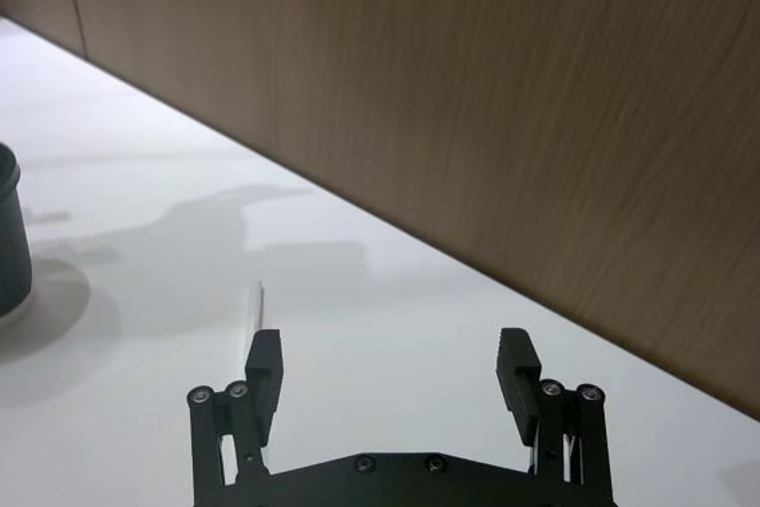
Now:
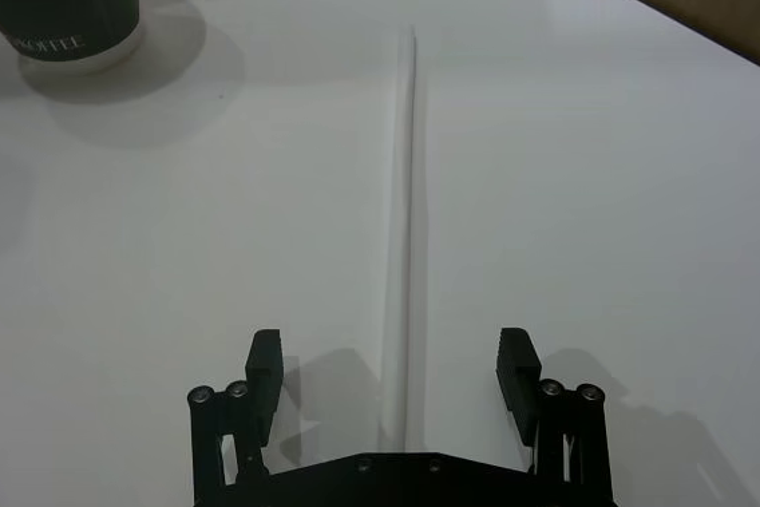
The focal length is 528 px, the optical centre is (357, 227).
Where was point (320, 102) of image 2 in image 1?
[184, 349]
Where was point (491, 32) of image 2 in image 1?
[323, 280]
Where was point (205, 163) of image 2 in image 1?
[80, 412]
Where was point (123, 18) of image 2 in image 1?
[17, 292]
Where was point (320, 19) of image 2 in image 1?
[188, 277]
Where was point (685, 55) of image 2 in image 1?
[465, 287]
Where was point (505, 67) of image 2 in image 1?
[333, 308]
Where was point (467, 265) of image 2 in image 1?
hidden
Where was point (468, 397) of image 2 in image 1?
out of view
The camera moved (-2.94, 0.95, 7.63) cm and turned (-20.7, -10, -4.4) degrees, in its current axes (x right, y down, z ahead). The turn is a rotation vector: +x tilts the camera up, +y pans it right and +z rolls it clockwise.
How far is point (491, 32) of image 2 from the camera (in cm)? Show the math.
Match in image 1: (323, 280)
Lens distortion: small
Without the rotation = (323, 280) rotated by (20.7, 10, 4.4) degrees = (420, 86)
Disparity in x = 420 − 491 = -71 px
Pixels from centre = 420 − 357 = 63 px
Depth = (focal length × move right − pixels from centre × move ahead) ÷ disparity = (528 × (-2.94) − 63 × 7.63) ÷ (-71) = (-1552.32 − 480.69) ÷ (-71) = -2033.01 ÷ (-71) = 28.6 cm
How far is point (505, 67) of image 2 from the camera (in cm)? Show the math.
Match in image 1: (333, 308)
Lens distortion: small
Without the rotation = (333, 308) rotated by (20.7, 10, 4.4) degrees = (428, 116)
Disparity in x = 428 − 505 = -77 px
Pixels from centre = 428 − 357 = 71 px
Depth = (focal length × move right − pixels from centre × move ahead) ÷ disparity = (528 × (-2.94) − 71 × 7.63) ÷ (-77) = (-1552.32 − 541.73) ÷ (-77) = -2094.05 ÷ (-77) = 27.2 cm
